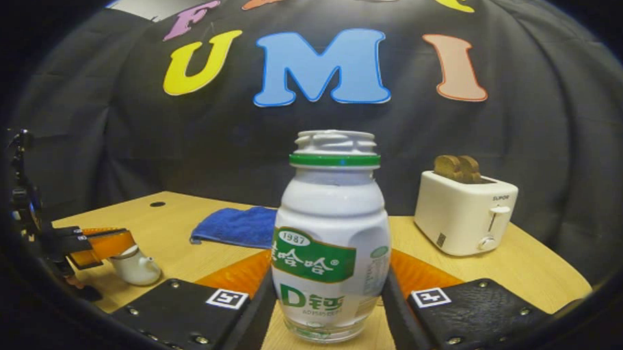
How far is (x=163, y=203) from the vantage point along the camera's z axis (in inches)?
22.18

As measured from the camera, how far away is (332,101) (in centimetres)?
48.3

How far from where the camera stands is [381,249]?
8.8 centimetres

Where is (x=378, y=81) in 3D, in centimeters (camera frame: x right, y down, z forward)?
(16.6, -26.9, 44.7)

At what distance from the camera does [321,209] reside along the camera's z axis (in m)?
0.082

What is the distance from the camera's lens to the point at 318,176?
0.283 ft

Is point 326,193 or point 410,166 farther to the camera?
point 410,166

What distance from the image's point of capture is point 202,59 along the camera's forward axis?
51.0cm

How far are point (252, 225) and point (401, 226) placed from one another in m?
0.349

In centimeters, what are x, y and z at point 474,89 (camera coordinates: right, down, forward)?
(46.7, -28.6, 38.7)

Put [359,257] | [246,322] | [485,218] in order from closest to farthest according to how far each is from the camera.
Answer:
[246,322], [359,257], [485,218]

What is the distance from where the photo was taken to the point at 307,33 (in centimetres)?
44.3

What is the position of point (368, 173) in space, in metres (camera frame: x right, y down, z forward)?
(0.025, -0.001, 0.089)

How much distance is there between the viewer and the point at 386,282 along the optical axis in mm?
98

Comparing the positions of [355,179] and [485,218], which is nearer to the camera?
[355,179]

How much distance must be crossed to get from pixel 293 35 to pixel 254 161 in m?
0.440

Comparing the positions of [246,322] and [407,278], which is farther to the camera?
[407,278]

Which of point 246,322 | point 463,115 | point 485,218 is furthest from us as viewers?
point 463,115

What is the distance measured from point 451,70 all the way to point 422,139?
26.7cm

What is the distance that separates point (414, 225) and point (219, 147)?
59.1 cm

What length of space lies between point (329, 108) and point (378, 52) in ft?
0.763

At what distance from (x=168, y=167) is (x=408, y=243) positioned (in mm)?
818

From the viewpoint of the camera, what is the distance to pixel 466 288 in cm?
5.8
